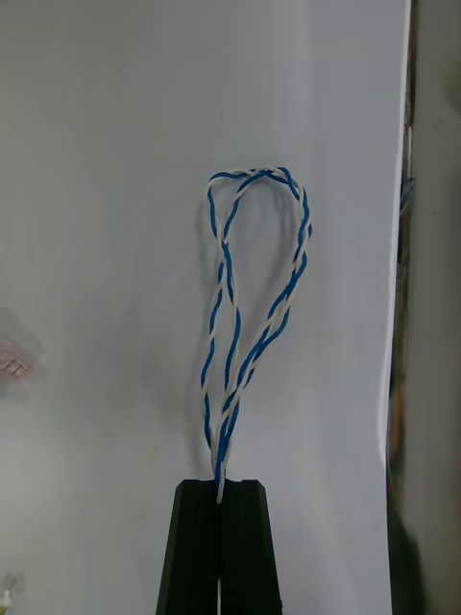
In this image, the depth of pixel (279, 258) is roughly 11.6 centimetres.
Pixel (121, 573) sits 13.1 centimetres from the camera.
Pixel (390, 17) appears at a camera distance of 10.5 centimetres.
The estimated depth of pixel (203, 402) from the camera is 12.2 centimetres.
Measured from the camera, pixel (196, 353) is 11.9 centimetres away.
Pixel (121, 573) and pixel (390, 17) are 19.4 centimetres apart.
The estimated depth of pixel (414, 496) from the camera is 12.7 centimetres.
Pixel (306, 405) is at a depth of 12.5 centimetres.
